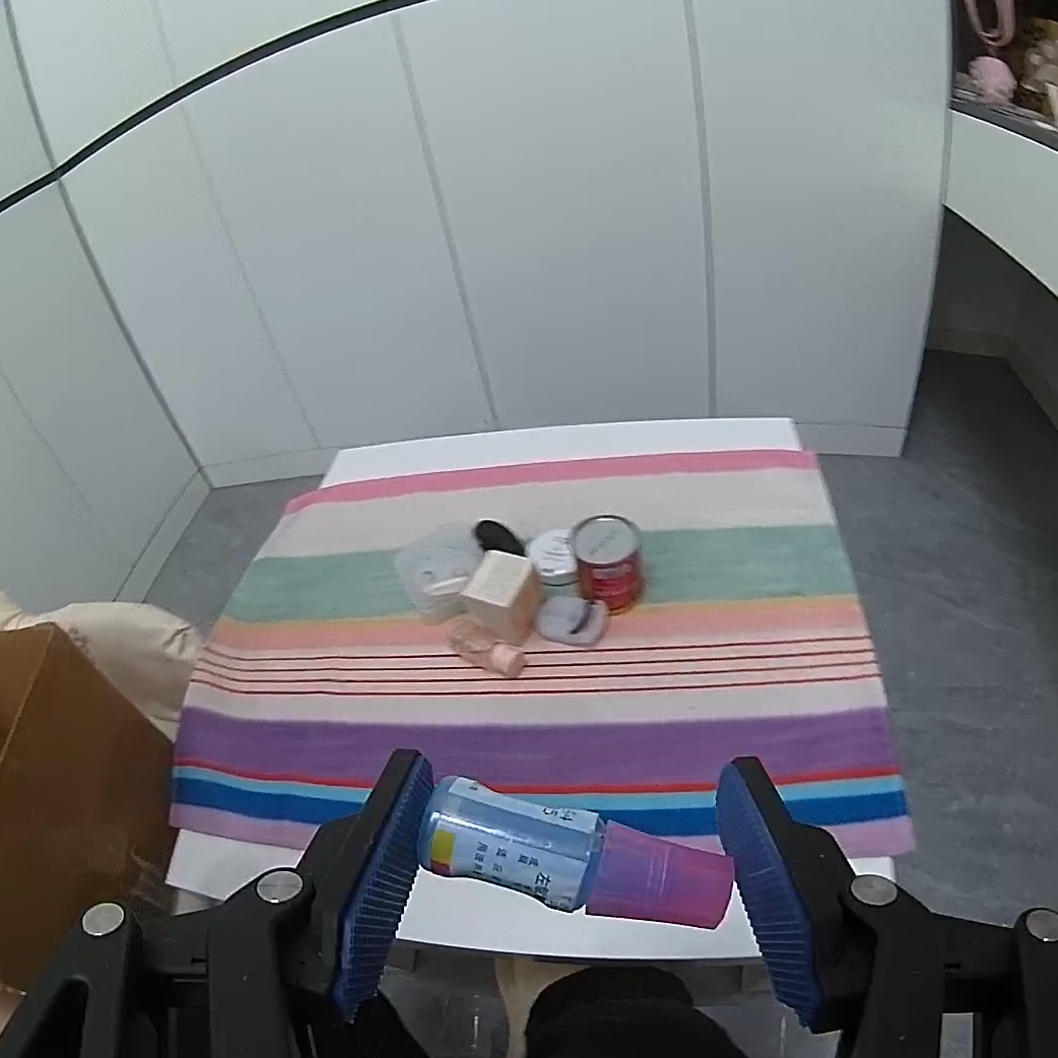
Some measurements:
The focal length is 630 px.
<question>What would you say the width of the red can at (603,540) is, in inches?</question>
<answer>Approximately 2.0 inches.</answer>
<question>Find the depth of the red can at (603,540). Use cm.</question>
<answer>Approximately 48.8 centimetres.</answer>
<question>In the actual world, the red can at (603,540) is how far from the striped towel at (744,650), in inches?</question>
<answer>Approximately 5.5 inches.</answer>
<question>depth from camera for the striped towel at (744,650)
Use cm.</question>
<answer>Approximately 47.5 centimetres.</answer>
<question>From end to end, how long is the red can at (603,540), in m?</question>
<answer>Approximately 0.079 metres.</answer>
